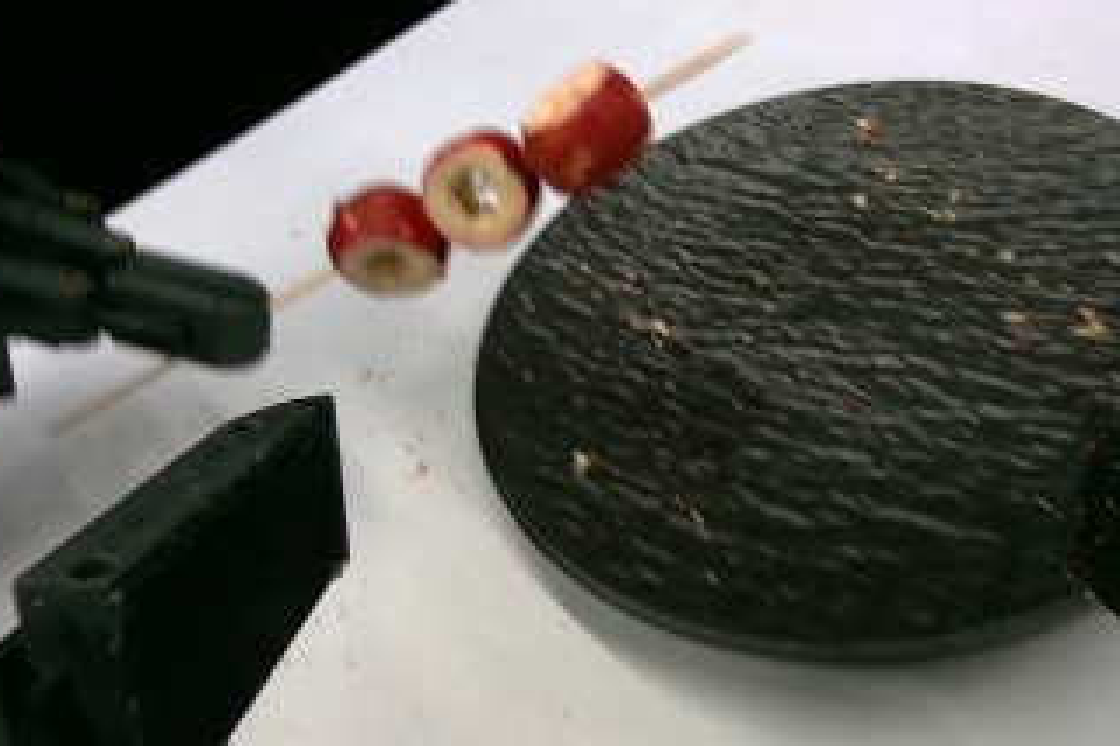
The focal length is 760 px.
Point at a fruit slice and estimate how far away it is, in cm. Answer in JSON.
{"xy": [481, 183], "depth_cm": 18.3}
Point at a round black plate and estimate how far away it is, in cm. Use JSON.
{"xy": [810, 330], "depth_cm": 22.1}
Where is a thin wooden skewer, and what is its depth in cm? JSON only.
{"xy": [698, 64], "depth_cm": 36.7}
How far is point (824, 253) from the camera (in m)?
0.239
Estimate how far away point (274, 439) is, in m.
0.078
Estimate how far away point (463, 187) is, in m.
0.185
